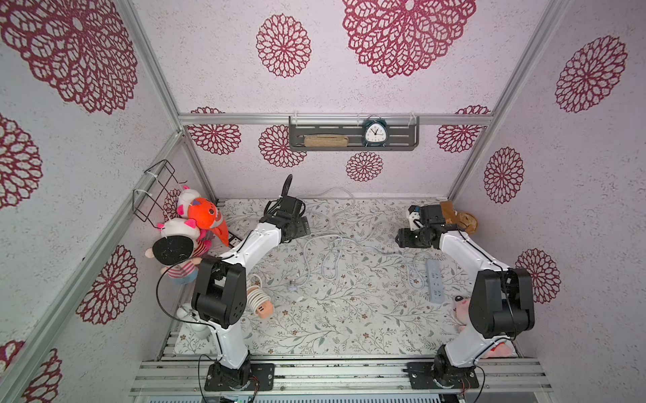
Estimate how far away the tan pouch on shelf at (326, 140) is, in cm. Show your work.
Edge pixels: (303, 140), (349, 140)
Actual size ≈ 16.4 cm
Apparent size = 349 − 303 = 46 px
Focal length ≈ 250 px
Distance from the camera = focal length × actual size ÷ apparent size = 250 × 16.4 ÷ 46 = 89.1 cm
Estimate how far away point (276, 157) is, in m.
1.100
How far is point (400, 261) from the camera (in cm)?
101.7
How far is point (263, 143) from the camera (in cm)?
104.9
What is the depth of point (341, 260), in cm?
102.3
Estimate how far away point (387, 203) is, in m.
1.234
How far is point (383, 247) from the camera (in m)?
1.065
